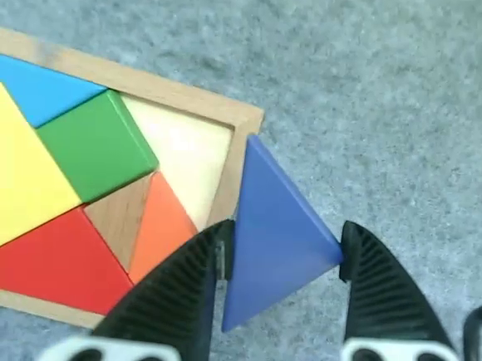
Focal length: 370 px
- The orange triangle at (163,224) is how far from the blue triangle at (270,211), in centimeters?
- 7.2 cm.
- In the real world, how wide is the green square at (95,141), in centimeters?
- 3.6 cm.
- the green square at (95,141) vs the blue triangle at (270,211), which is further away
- The green square.
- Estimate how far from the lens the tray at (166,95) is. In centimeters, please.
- 15.0 cm.
